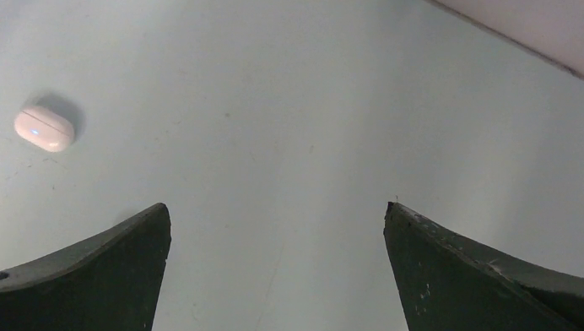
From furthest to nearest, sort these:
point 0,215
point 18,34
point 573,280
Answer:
point 18,34
point 0,215
point 573,280

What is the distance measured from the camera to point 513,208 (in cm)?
41.6

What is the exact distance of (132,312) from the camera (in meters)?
0.107

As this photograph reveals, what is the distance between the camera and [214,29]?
0.439 m

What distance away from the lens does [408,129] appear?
0.427 m

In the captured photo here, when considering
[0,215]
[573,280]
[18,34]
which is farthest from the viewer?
[18,34]

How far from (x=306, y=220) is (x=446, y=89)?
229mm

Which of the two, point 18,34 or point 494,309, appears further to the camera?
point 18,34

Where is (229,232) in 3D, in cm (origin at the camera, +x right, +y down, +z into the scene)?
(-7.0, 7.4, 39.7)

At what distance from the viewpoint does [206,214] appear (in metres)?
0.400

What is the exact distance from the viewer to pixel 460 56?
0.447 meters

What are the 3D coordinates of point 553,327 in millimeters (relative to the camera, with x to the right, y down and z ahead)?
(42, 26, 59)

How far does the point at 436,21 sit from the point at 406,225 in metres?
0.408

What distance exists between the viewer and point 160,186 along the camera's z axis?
0.403 meters

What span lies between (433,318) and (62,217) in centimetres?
41.3

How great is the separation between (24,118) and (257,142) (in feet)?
0.848

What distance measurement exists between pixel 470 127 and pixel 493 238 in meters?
0.128

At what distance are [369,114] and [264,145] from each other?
128 mm

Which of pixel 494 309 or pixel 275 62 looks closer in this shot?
pixel 494 309

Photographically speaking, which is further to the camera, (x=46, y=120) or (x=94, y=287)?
(x=46, y=120)

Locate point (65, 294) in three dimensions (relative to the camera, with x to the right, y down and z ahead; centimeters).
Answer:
(-4.7, 2.7, 7.3)

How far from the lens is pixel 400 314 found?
390mm

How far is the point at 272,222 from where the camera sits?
401 millimetres
